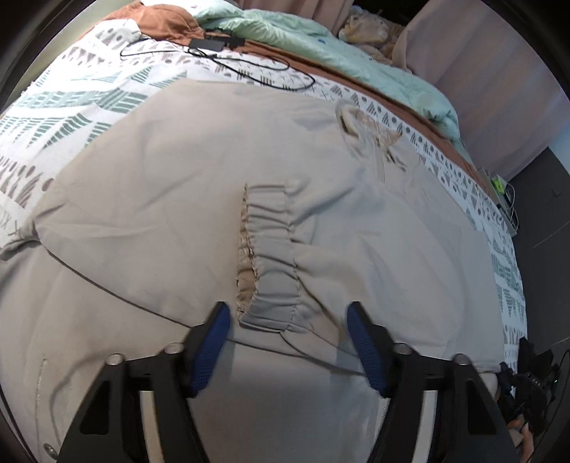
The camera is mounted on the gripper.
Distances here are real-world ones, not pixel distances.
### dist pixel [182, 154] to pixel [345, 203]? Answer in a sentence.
The real-world distance between pixel [182, 154] and pixel [345, 203] is approximately 165 millimetres.

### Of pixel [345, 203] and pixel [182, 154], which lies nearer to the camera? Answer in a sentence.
Of the two, pixel [345, 203] and pixel [182, 154], the one nearest the camera is pixel [182, 154].

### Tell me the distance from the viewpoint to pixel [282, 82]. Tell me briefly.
The image puts pixel [282, 82] at a depth of 327 millimetres.

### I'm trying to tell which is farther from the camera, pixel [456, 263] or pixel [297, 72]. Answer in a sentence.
Depth comparison of pixel [456, 263] and pixel [297, 72]: the farther is pixel [297, 72].

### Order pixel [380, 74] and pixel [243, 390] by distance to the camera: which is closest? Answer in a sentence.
From the camera's viewpoint, the closer of pixel [380, 74] and pixel [243, 390] is pixel [243, 390].

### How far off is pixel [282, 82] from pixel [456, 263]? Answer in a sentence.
A straight line from pixel [456, 263] to pixel [282, 82] would be 436 millimetres long.

